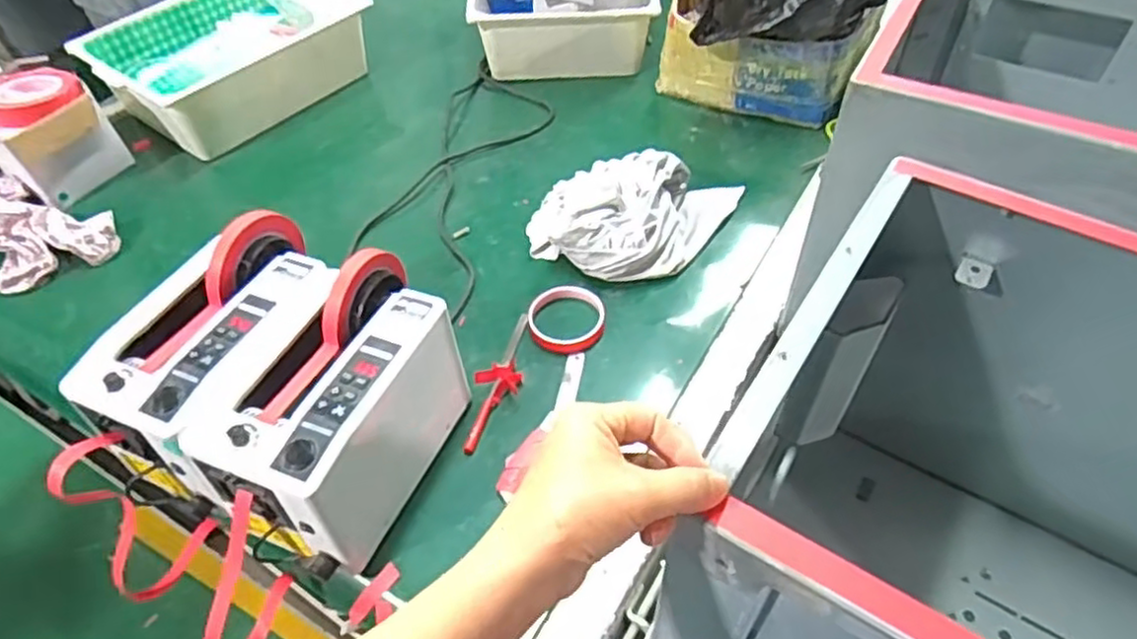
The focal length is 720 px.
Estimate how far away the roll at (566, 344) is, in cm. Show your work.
Opposite edges: (526, 318), (606, 318)
True span ≈ 8.8 cm
Apparent span = 606 − 526 = 80 px
Distance = focal length × true span ÷ apparent span = 720 × 8.8 ÷ 80 = 79.2 cm
